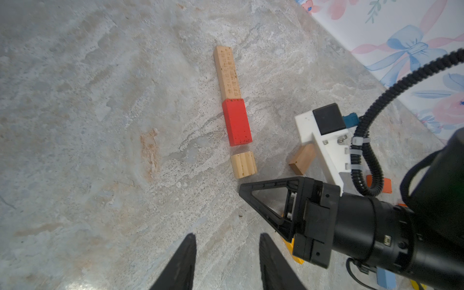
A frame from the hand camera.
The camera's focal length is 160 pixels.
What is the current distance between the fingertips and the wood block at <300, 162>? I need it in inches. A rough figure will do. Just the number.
8
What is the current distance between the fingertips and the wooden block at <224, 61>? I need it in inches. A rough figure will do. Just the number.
8
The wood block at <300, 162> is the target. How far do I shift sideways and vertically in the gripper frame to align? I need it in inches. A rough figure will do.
4 right, then 2 down
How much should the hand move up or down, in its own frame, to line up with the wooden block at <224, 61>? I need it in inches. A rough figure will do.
3 up
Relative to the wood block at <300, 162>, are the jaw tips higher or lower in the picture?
lower
